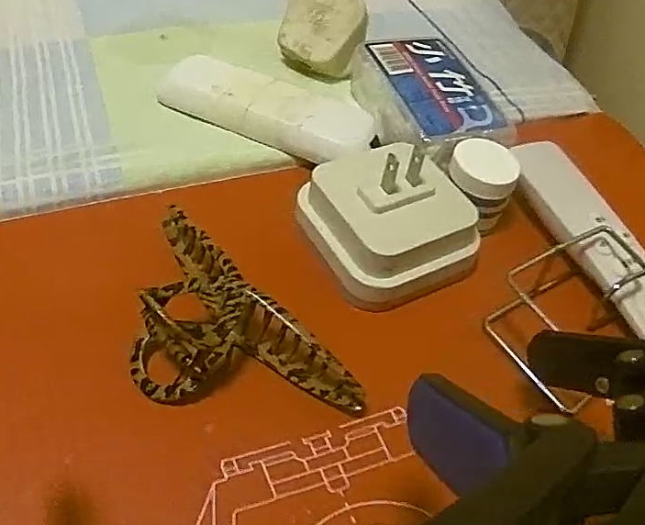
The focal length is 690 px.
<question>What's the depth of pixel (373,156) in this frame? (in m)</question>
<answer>It's roughly 0.284 metres from the lens.</answer>
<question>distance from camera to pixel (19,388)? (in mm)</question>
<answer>215 millimetres from the camera.</answer>
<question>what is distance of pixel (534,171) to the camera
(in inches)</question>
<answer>Roughly 12.2 inches.</answer>
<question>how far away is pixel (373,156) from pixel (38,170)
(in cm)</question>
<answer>Somewhere around 14.8 centimetres.</answer>
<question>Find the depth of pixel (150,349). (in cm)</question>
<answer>It's about 23.5 centimetres away.</answer>
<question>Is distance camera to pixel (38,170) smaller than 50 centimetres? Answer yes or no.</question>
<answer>Yes.</answer>
